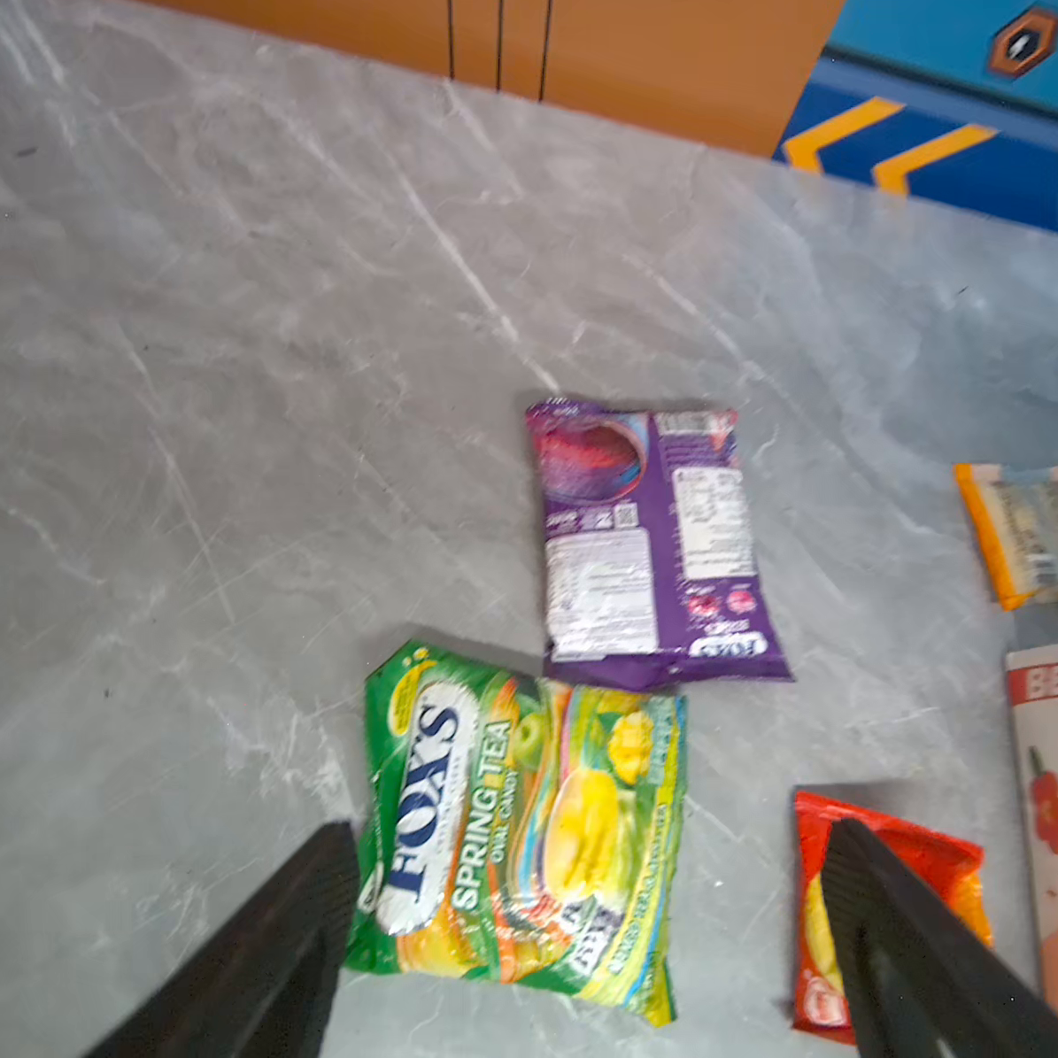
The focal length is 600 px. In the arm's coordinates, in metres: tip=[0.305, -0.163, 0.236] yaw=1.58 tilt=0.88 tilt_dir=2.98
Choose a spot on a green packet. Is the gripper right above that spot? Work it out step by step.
Green packet: at (529, 776)
Spot straight below the gripper: (501, 815)
Error right in the image ≈ 0.011 m
Error up in the image ≈ 0.015 m
Image right, in the arm's axes = (cos(yaw), sin(yaw)) = (cos(1.58), sin(1.58)) = (-0.009, 1.000)
Image up, in the arm's axes = (-sin(yaw), cos(yaw)) = (-1.000, -0.009)
Move = error right × image right + error up × image up = 0.011 × (-0.009, 1.000) + 0.015 × (-1.000, -0.009) = (-0.015, 0.011) m
Goal = tip + move = (0.305, -0.163) + (-0.015, 0.011) = (0.290, -0.152) m
Distance to move = √((-0.015)² + 0.011²) = 0.019 m
Lined up (within 0.02 m)? 0.019 < 0.02, so yes
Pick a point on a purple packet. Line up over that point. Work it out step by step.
Purple packet: at (658, 609)
Spot straight below the gripper: (501, 815)
Error right in the image ≈ 0.079 m
Error up in the image ≈ 0.092 m
Image right, in the arm's axes = (cos(yaw), sin(yaw)) = (cos(1.58), sin(1.58)) = (-0.009, 1.000)
Image up, in the arm's axes = (-sin(yaw), cos(yaw)) = (-1.000, -0.009)
Move = error right × image right + error up × image up = 0.079 × (-0.009, 1.000) + 0.092 × (-1.000, -0.009) = (-0.093, 0.078) m
Goal = tip + move = (0.305, -0.163) + (-0.093, 0.078) = (0.212, -0.085) m
Distance to move = √((-0.093)² + 0.078²) = 0.121 m
Already lined up (within 0.02 m)? 0.121 ≥ 0.02, so no
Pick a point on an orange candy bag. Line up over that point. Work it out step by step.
Orange candy bag: at (947, 861)
Spot straight below the gripper: (501, 815)
Error right in the image ≈ 0.210 m
Error up in the image ≈ -0.022 m
Image right, in the arm's axes = (cos(yaw), sin(yaw)) = (cos(1.58), sin(1.58)) = (-0.009, 1.000)
Image up, in the arm's axes = (-sin(yaw), cos(yaw)) = (-1.000, -0.009)
Move = error right × image right + error up × image up = 0.210 × (-0.009, 1.000) + (-0.022) × (-1.000, -0.009) = (0.020, 0.210) m
Goal = tip + move = (0.305, -0.163) + (0.020, 0.210) = (0.325, 0.047) m
Distance to move = √(0.020² + 0.210²) = 0.211 m
Already lined up (within 0.02 m)? 0.211 ≥ 0.02, so no
